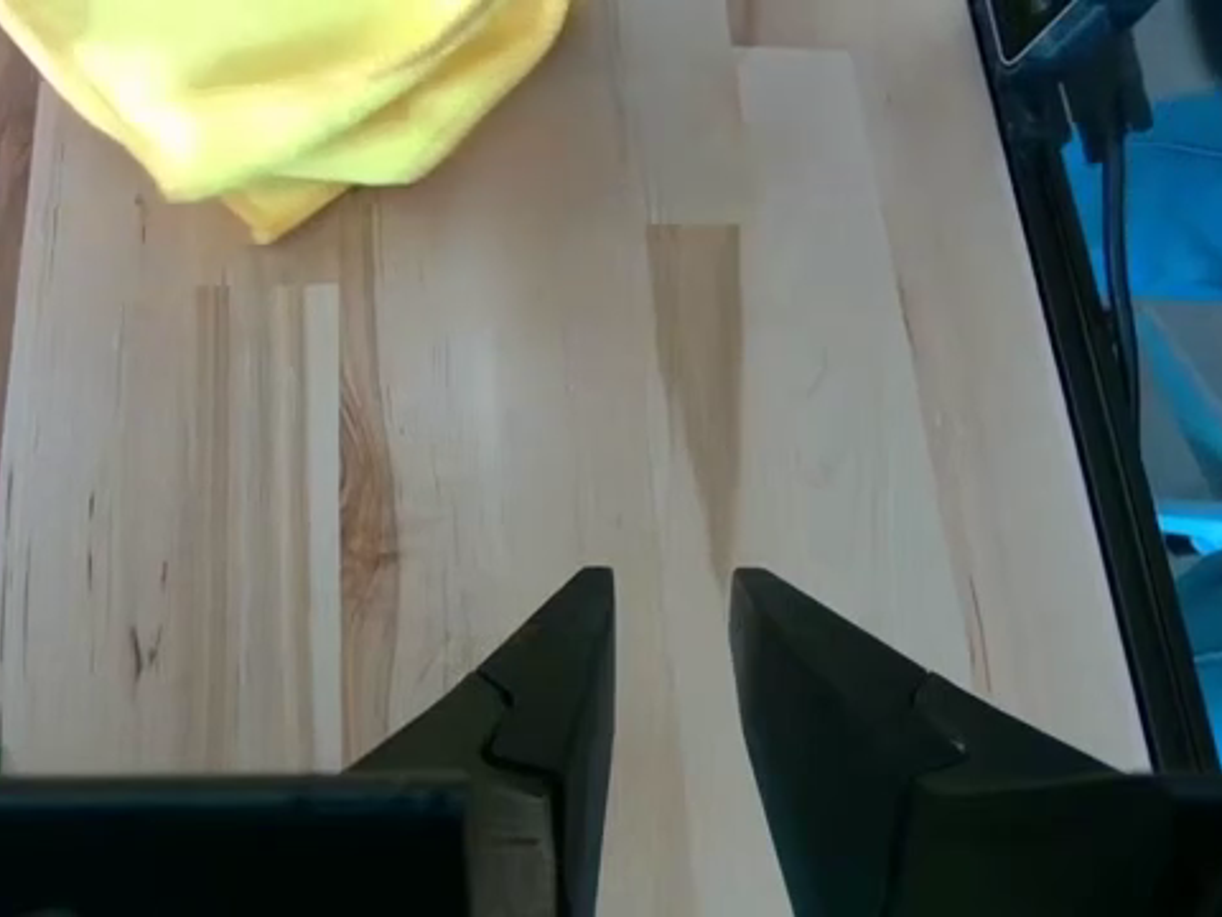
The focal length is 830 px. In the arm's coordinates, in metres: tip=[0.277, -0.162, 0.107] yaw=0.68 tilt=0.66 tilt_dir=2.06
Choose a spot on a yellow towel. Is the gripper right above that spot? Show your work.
Yellow towel: at (278, 100)
Spot straight below the gripper: (588, 665)
Error right in the image ≈ -0.090 m
Error up in the image ≈ 0.150 m
Image right, in the arm's axes = (cos(yaw), sin(yaw)) = (cos(0.68), sin(0.68)) = (0.778, 0.629)
Image up, in the arm's axes = (-sin(yaw), cos(yaw)) = (-0.629, 0.778)
Move = error right × image right + error up × image up = -0.090 × (0.778, 0.629) + 0.150 × (-0.629, 0.778) = (-0.164, 0.060) m
Target = tip + move = (0.277, -0.162) + (-0.164, 0.060) = (0.113, -0.102) m
Distance to move = √((-0.164)² + 0.060²) = 0.175 m
Lined up (within 0.02 m)? 0.175 ≥ 0.02, so no
